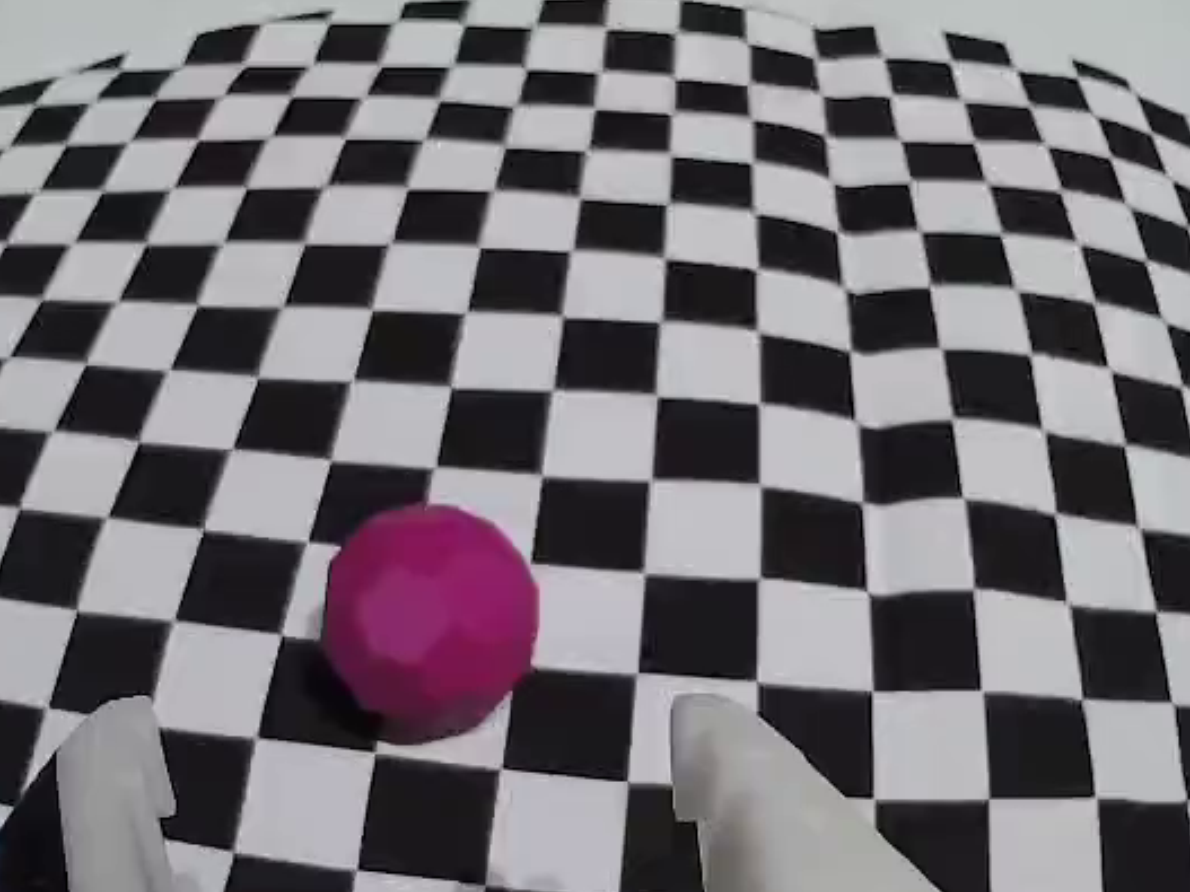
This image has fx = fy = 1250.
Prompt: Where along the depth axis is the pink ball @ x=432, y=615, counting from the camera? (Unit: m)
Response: The estimated depth of the pink ball @ x=432, y=615 from the camera is 0.175 meters.

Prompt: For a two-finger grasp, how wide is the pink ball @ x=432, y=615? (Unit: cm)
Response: Edge to edge, the pink ball @ x=432, y=615 spans 3.4 centimeters.

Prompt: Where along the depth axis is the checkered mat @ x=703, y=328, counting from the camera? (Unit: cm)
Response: From the viewpoint of this photo, the checkered mat @ x=703, y=328 is 25.1 centimeters away.

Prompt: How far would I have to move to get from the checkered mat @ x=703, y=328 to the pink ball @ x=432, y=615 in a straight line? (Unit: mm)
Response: The distance from the checkered mat @ x=703, y=328 to the pink ball @ x=432, y=615 is 104 millimeters.

